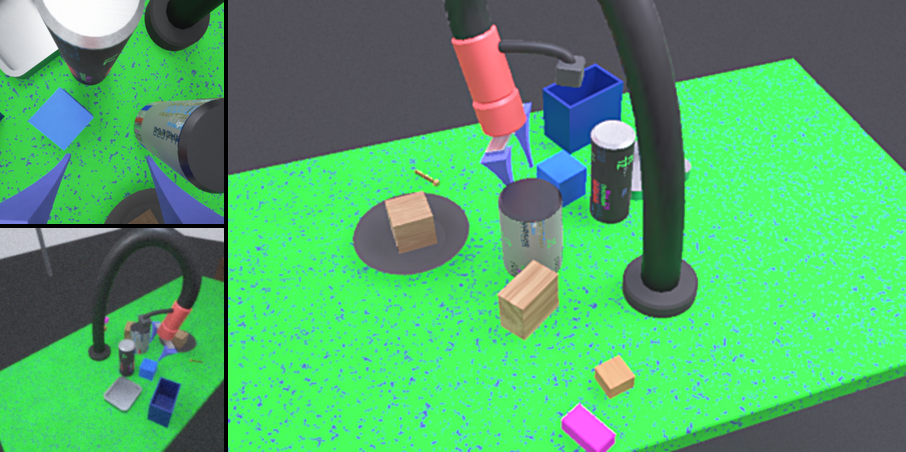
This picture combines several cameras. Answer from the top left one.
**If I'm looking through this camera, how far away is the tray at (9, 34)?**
The depth is 173 mm.

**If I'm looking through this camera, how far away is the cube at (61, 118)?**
The depth is 146 mm.

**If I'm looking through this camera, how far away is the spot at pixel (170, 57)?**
The depth is 213 mm.

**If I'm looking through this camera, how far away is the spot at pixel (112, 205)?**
The depth is 209 mm.

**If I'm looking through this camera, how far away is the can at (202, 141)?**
The depth is 102 mm.

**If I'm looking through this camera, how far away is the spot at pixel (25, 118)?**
The depth is 184 mm.

